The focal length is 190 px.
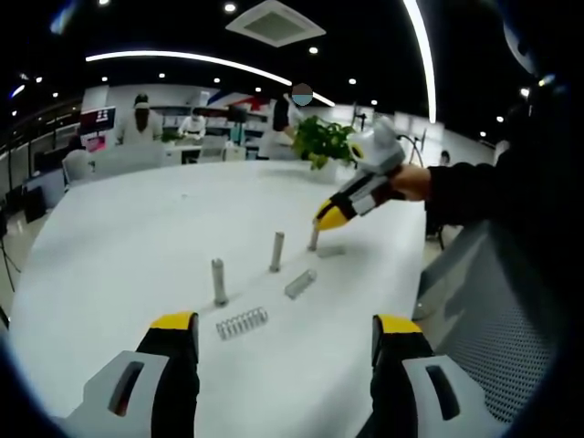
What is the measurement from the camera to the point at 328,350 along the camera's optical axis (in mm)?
160

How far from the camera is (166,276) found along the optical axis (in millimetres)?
211

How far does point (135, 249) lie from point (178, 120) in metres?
4.707

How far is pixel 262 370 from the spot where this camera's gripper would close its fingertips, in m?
0.074

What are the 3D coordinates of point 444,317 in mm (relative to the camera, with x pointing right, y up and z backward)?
(200, -118, -172)

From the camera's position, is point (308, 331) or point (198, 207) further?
point (198, 207)

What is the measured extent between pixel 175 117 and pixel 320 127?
14.167 feet

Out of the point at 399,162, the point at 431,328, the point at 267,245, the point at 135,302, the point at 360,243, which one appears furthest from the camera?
the point at 360,243

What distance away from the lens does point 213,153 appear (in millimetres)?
2811

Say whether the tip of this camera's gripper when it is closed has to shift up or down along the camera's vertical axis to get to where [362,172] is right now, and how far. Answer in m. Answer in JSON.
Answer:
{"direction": "up", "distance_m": 0.150}

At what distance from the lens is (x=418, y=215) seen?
0.699m

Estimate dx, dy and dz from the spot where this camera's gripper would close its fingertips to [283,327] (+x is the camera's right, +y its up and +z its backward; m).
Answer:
(-0.012, -0.046, -0.067)

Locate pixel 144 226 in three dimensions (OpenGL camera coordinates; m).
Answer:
(-0.295, 0.000, -0.310)

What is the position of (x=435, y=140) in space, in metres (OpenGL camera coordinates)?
(3.192, 1.912, -3.072)

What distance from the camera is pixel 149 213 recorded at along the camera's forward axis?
14.54 inches

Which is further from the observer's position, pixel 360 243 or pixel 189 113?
pixel 189 113

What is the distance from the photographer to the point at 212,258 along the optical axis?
0.880 feet

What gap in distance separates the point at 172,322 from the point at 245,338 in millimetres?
105

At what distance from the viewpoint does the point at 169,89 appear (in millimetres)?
2974

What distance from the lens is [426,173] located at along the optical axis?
24.7 cm

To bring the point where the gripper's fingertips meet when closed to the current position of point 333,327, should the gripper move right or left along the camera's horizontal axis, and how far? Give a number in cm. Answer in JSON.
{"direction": "right", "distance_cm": 4.3}

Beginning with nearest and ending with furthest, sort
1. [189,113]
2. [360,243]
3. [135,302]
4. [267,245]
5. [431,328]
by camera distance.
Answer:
[135,302] → [431,328] → [267,245] → [360,243] → [189,113]

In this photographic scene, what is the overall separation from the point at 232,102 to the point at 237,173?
4499 millimetres

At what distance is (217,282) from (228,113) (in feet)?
15.866

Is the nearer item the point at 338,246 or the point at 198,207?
the point at 338,246

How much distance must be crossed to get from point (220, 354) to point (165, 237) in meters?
0.242

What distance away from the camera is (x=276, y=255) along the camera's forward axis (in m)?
0.252
